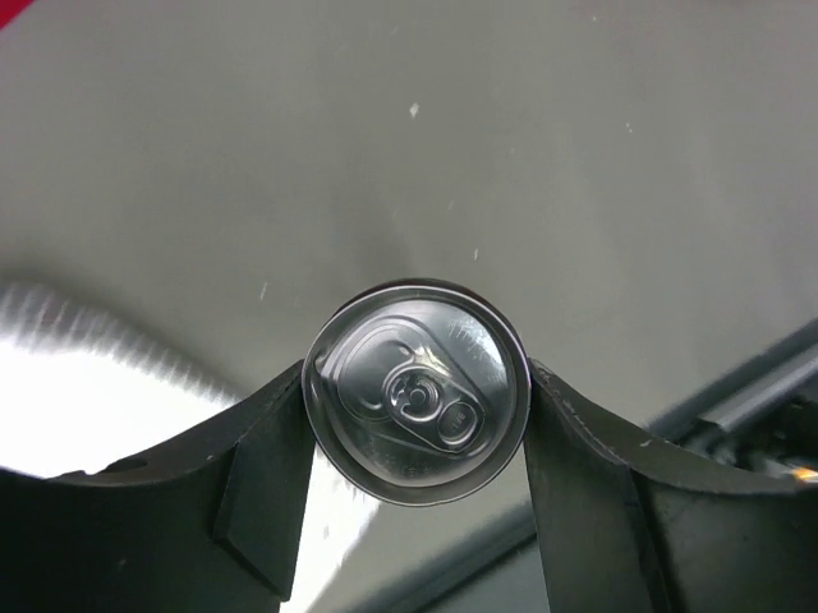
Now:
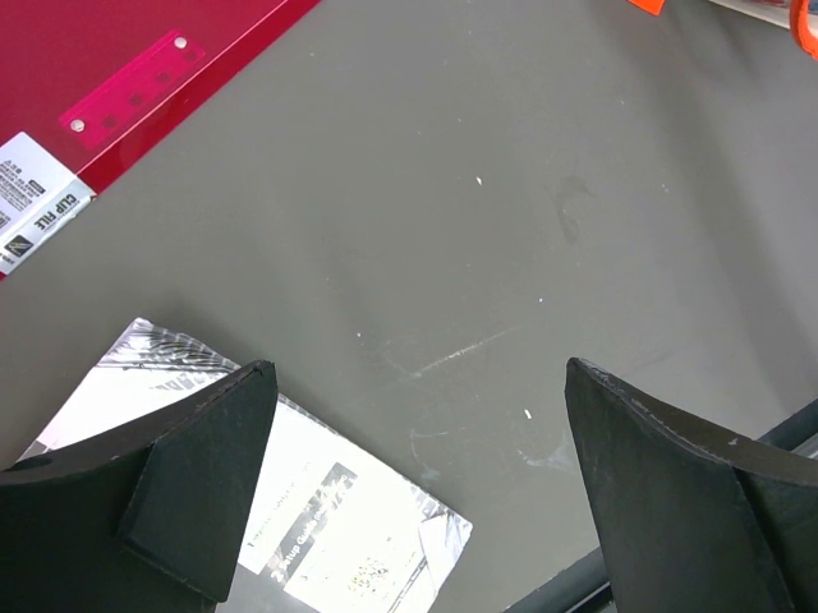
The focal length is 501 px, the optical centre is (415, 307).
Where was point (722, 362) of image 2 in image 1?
[663, 324]
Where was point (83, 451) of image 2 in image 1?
on the gripper
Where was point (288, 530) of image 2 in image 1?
hidden
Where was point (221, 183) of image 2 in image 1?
[82, 102]
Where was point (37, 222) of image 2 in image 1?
out of view
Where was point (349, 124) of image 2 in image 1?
[252, 30]
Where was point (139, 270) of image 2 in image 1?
out of view
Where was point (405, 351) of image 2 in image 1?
[316, 313]
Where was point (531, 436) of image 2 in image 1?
hidden
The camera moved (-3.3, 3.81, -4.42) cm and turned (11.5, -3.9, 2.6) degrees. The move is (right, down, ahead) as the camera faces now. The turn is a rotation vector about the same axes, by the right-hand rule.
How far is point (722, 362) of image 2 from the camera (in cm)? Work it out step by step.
Same point in image 1: (663, 324)
Lens distortion: small
With the camera's turn undone = (663, 324) rotated by (-11.5, 3.9, -2.6) degrees = (717, 416)
Disparity in y = 416 - 362 = 54 px
Pixels from centre = 416 - 307 = 109 px
Depth = (focal length · move down - pixels from centre · move ahead) / disparity = (501 · 3.81 - 109 · (-4.42)) / 54 = (1908.81 - (-481.78)) / 54 = 2390.59 / 54 = 44.3 cm
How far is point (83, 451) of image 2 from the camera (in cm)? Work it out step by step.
Same point in image 1: it moves with the camera, so can't triangulate
Depth ≈ 8.2 cm
